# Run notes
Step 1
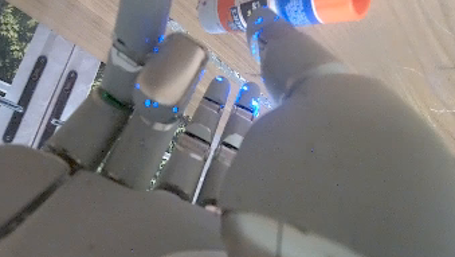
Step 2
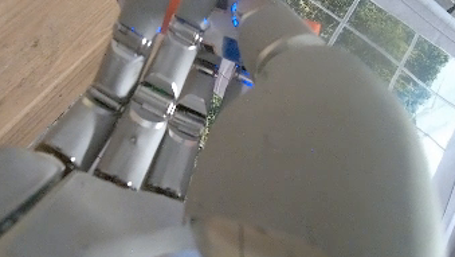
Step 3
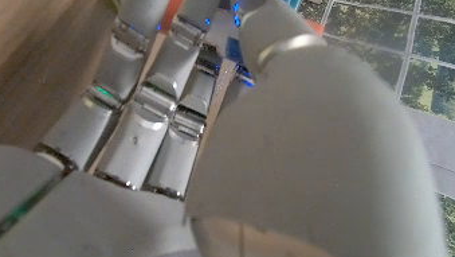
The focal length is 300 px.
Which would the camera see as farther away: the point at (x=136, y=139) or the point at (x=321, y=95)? the point at (x=136, y=139)
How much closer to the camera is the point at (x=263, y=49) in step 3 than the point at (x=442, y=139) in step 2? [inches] 31.1 inches
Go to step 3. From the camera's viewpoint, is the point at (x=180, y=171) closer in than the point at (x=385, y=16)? yes
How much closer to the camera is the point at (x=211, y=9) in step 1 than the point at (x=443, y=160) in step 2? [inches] 26.3 inches
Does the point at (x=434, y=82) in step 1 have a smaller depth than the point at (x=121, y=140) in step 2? no
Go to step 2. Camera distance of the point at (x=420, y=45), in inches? 37.4 inches
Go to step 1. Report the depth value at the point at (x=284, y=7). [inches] 6.1 inches
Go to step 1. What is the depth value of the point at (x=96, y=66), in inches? 19.1 inches
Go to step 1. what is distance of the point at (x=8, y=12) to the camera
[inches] 15.8 inches
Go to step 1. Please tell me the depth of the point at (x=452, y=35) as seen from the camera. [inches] 7.2 inches
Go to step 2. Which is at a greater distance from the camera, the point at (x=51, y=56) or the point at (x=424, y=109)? the point at (x=424, y=109)
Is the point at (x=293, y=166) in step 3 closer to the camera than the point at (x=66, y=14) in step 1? yes
